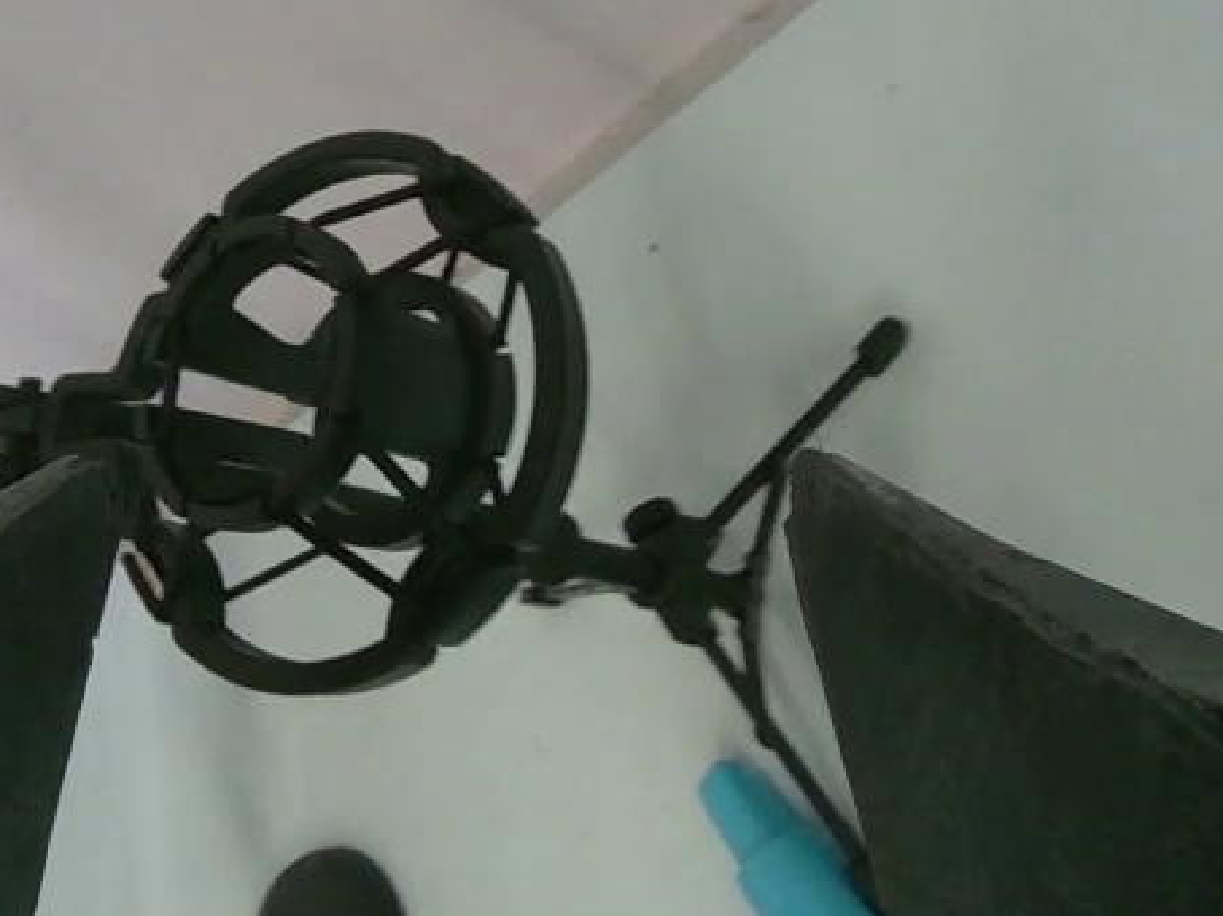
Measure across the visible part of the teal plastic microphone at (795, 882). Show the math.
True span ≈ 3.1 cm
Edge pixels: (755, 907), (838, 857)
Span in the image = √((838 - 755)² + (907 - 857)²) = 97 px
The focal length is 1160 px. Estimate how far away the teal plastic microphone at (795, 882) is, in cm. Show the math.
Distance = focal length · true span / span in the image = 1160 · 3.1 / 97 = 37.1 cm
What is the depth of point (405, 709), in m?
0.56
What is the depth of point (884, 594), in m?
0.12
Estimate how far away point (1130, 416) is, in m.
0.36
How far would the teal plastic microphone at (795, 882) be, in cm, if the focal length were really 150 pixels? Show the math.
Distance = focal length · true span / span in the image = 150 · 3.1 / 97 = 4.8 cm
